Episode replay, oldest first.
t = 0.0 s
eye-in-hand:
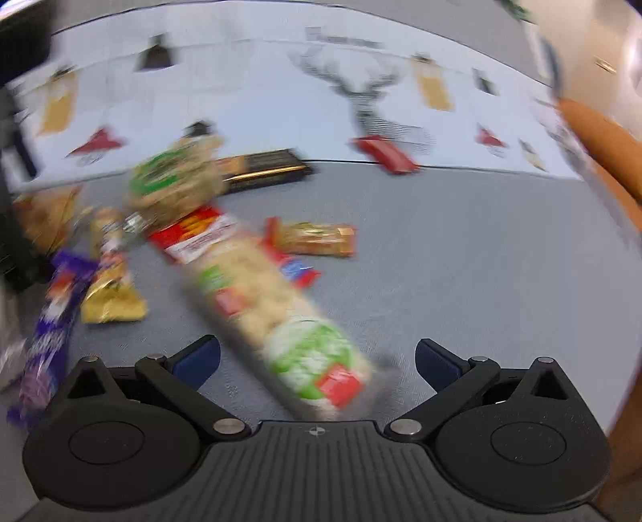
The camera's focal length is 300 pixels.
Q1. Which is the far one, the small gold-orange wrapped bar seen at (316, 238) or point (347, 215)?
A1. Point (347, 215).

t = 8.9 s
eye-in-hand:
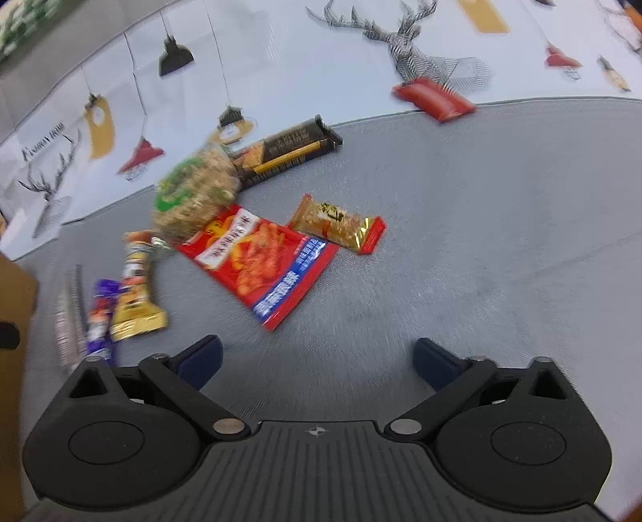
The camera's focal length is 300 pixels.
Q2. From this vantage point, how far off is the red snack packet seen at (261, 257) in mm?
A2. 180 mm.

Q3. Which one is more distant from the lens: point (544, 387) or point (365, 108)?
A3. Point (365, 108).

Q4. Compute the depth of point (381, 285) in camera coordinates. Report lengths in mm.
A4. 161 mm.

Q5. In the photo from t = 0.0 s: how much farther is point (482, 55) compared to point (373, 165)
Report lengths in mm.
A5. 124 mm.

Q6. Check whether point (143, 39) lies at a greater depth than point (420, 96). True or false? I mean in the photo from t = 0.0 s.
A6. False.

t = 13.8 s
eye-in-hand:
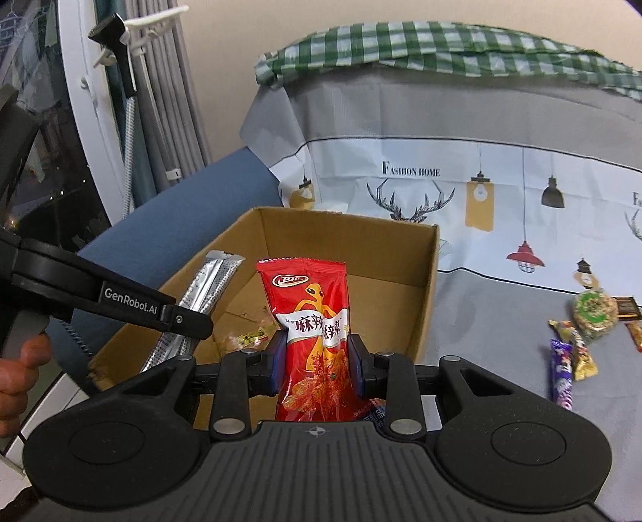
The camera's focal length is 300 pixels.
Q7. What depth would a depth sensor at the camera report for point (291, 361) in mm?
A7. 122 mm.

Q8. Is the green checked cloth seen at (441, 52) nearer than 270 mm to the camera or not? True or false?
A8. False.

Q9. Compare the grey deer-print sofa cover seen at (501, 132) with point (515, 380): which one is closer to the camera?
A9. Point (515, 380).

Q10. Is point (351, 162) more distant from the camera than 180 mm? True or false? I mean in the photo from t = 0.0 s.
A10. True.

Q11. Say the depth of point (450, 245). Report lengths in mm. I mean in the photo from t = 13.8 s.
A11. 499 mm.

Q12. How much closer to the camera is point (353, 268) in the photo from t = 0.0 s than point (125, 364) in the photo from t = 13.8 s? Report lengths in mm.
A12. 49 mm.

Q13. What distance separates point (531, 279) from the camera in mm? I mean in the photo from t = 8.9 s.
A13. 142 mm.

